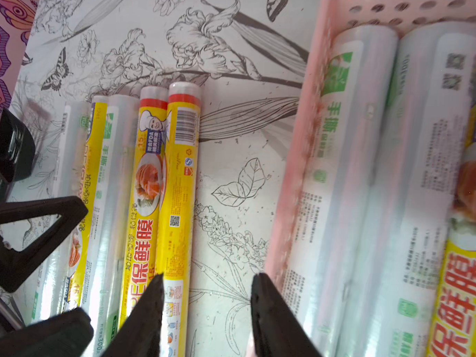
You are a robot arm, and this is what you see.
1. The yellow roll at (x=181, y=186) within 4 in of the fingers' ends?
No.
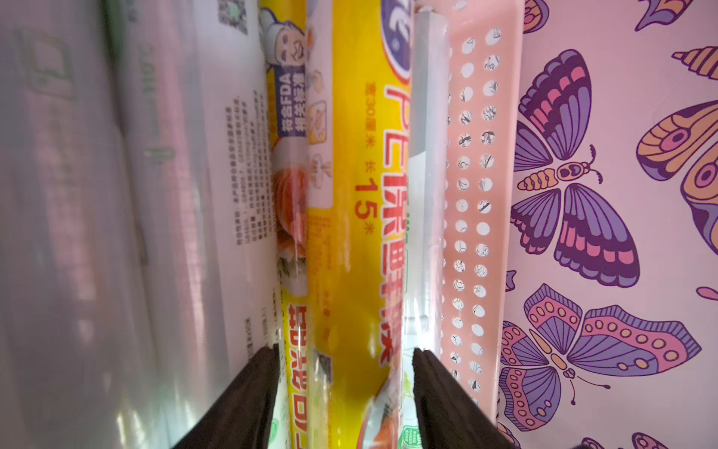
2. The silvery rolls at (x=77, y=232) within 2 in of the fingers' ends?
No.
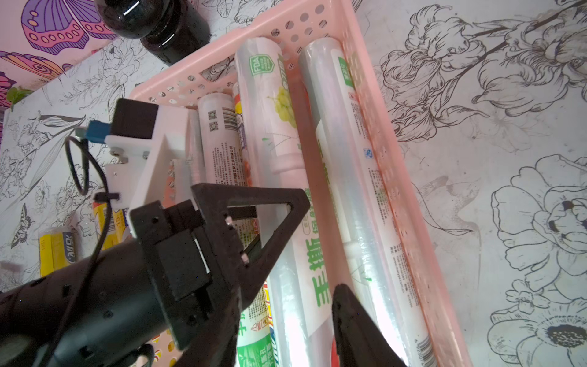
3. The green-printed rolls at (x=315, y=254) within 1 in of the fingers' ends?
No.
